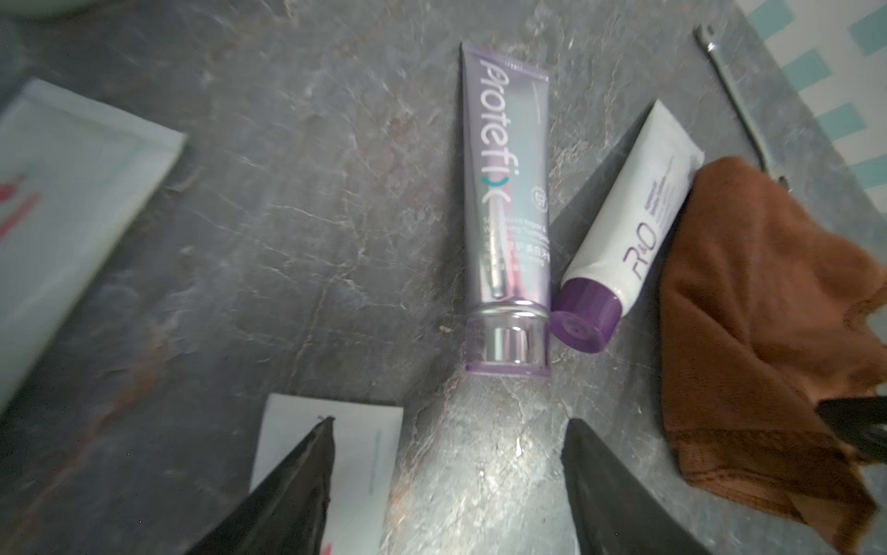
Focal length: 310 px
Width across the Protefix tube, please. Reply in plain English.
The span of the Protefix tube from edge to edge is 0.037 m.
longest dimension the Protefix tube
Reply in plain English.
From one end to the other, the Protefix tube is roughly 0.149 m.
